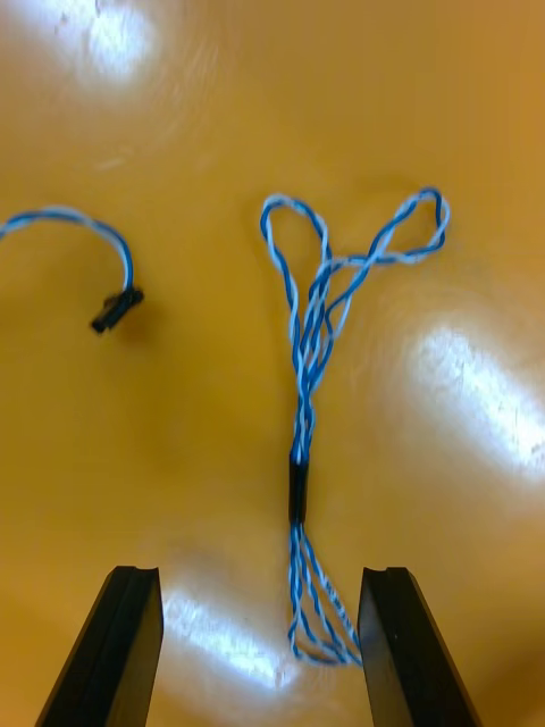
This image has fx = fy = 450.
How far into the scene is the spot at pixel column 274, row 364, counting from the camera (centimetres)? 11.4 cm
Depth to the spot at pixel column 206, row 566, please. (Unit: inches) 5.1 in
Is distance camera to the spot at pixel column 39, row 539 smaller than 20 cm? yes
